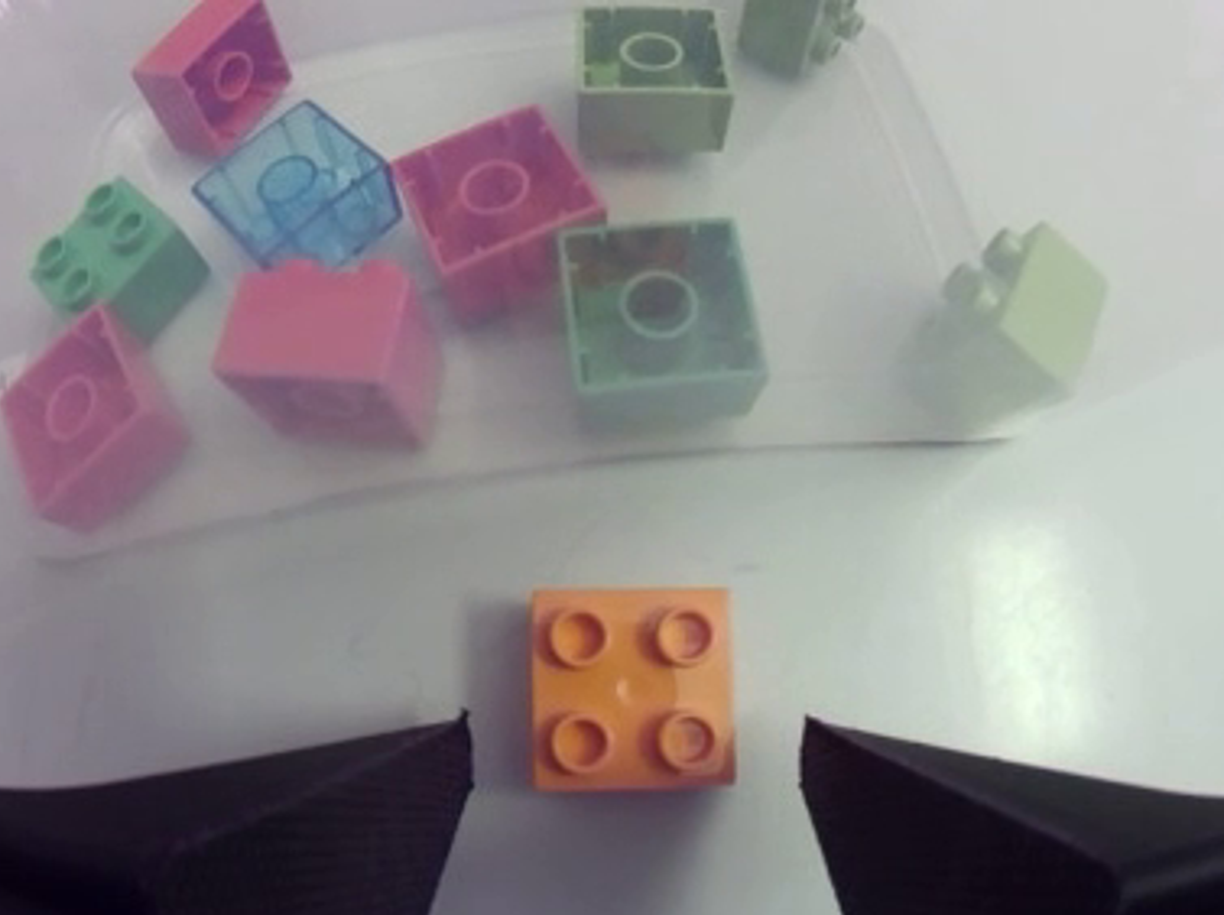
estimated width of the orange duplo brick @ (628, 647):
3.0 cm.
the orange duplo brick @ (628, 647) z-depth:
11.3 cm.
